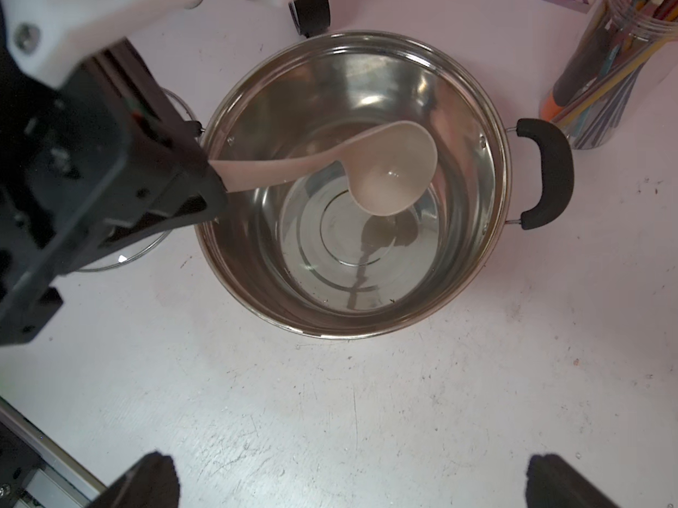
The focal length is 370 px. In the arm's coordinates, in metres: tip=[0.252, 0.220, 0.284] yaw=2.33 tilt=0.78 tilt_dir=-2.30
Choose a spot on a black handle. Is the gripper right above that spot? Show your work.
Black handle: pixel (555, 149)
Where the gripper would land: (383, 417)
Gap right in the picture ≈ 0.138 m
Gap up in the picture ≈ 0.188 m
Picture right, in the arm's axes = (cos(yaw), sin(yaw)) = (cos(2.33), sin(2.33)) = (-0.688, 0.725)
Picture up, in the arm's axes = (-sin(yaw), cos(yaw)) = (-0.725, -0.688)
Move = gap right * picture right + gap up * picture up = 0.138 * (-0.688, 0.725) + 0.188 * (-0.725, -0.688) = (-0.231, -0.029) m
Goal = tip + move = (0.252, 0.220) + (-0.231, -0.029) = (0.021, 0.191) m
Length of the move = sqrt((-0.231)^2 + (-0.029)^2) = 0.233 m
Lined up (within 0.02 m)? 0.233 >= 0.02, so no
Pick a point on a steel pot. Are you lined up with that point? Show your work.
Steel pot: pixel (337, 272)
Where the gripper would land: (383, 417)
Gap right in the picture ≈ -0.049 m
Gap up in the picture ≈ 0.142 m
Picture right, in the arm's axes = (cos(yaw), sin(yaw)) = (cos(2.33), sin(2.33)) = (-0.688, 0.725)
Picture up, in the arm's axes = (-sin(yaw), cos(yaw)) = (-0.725, -0.688)
Move = gap right * picture right + gap up * picture up = -0.049 * (-0.688, 0.725) + 0.142 * (-0.725, -0.688) = (-0.069, -0.133) m
Goal = tip + move = (0.252, 0.220) + (-0.069, -0.133) = (0.183, 0.087) m
Length of the move = sqrt((-0.069)^2 + (-0.133)^2) = 0.150 m
Lined up (within 0.02 m)? 0.150 >= 0.02, so no
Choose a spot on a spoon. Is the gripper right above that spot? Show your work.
Spoon: pixel (388, 158)
Where the gripper would land: (383, 417)
Gap right in the picture ≈ 0.010 m
Gap up in the picture ≈ 0.225 m
Picture right, in the arm's axes = (cos(yaw), sin(yaw)) = (cos(2.33), sin(2.33)) = (-0.688, 0.725)
Picture up, in the arm's axes = (-sin(yaw), cos(yaw)) = (-0.725, -0.688)
Move = gap right * picture right + gap up * picture up = 0.010 * (-0.688, 0.725) + 0.225 * (-0.725, -0.688) = (-0.170, -0.148) m
Goal = tip + move = (0.252, 0.220) + (-0.170, -0.148) = (0.082, 0.072) m
Length of the move = sqrt((-0.170)^2 + (-0.148)^2) = 0.225 m
Lined up (within 0.02 m)? 0.225 >= 0.02, so no
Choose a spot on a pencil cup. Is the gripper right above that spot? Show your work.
Pencil cup: pixel (631, 47)
Where the gripper would land: (383, 417)
Gap right in the picture ≈ 0.209 m
Gap up in the picture ≈ 0.273 m
Picture right, in the arm's axes = (cos(yaw), sin(yaw)) = (cos(2.33), sin(2.33)) = (-0.688, 0.725)
Picture up, in the arm's axes = (-sin(yaw), cos(yaw)) = (-0.725, -0.688)
Move = gap right * picture right + gap up * picture up = 0.209 * (-0.688, 0.725) + 0.273 * (-0.725, -0.688) = (-0.342, -0.036) m
Goal = tip + move = (0.252, 0.220) + (-0.342, -0.036) = (-0.090, 0.184) m
Length of the move = sqrt((-0.342)^2 + (-0.036)^2) = 0.344 m
Lined up (within 0.02 m)? 0.344 >= 0.02, so no
